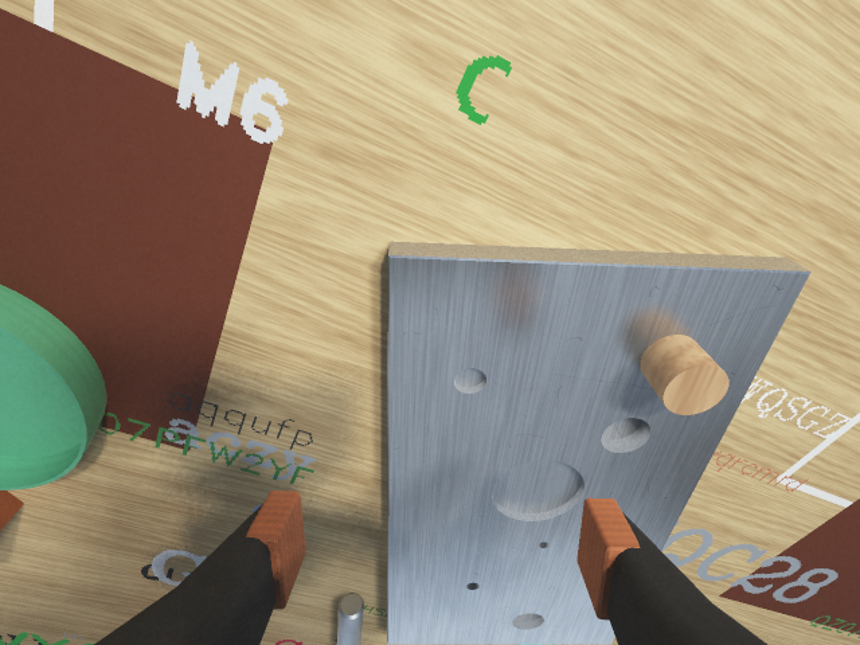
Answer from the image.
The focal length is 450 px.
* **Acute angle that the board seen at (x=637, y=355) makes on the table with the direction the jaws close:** 87°
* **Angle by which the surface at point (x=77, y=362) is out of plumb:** 11°
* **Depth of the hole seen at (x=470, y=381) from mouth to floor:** 0.3 cm
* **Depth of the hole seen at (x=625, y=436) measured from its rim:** 0.6 cm
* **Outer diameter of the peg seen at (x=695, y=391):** 1.7 cm
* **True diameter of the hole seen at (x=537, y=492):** 3.4 cm
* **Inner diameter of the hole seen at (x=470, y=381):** 1.0 cm
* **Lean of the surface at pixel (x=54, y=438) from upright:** 90°
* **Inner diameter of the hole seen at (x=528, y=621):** 1.5 cm
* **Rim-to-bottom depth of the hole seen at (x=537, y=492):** 0.3 cm
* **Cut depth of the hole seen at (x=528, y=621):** 0.3 cm
